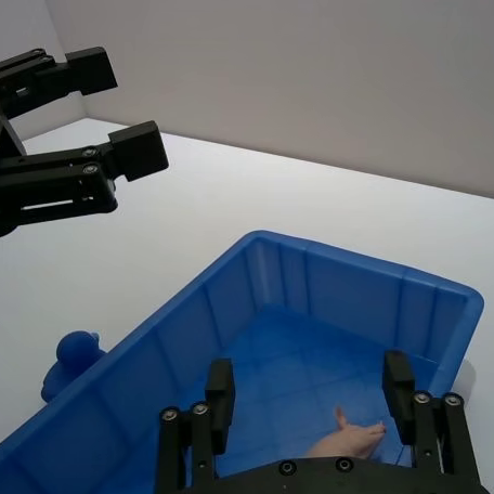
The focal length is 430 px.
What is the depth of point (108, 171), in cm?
16.6
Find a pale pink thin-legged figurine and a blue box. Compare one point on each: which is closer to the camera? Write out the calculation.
Pale pink thin-legged figurine: pixel (354, 441), depth ~ 23.9 cm
Blue box: pixel (306, 314), depth ~ 35.1 cm
Compare the depths: 23.9 < 35.1
Closer: pale pink thin-legged figurine
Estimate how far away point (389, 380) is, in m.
0.162
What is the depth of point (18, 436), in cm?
21.1
